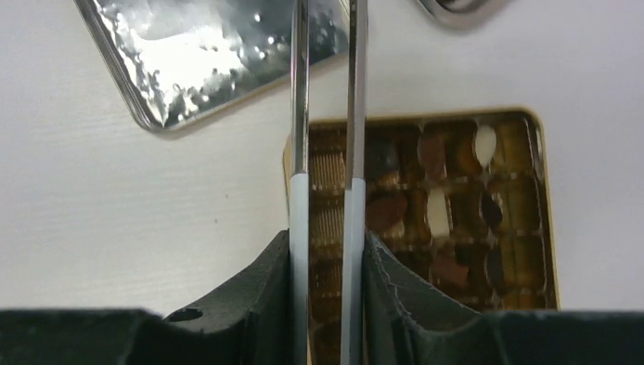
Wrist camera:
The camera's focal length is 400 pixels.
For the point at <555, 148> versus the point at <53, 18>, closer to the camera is the point at <53, 18>.
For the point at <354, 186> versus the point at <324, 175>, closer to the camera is the point at <354, 186>.
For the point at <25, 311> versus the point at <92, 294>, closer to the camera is the point at <25, 311>.
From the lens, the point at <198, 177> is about 30 centimeters away.
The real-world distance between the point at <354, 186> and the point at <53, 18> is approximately 29 centimeters.
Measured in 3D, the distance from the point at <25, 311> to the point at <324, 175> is 26 centimeters.
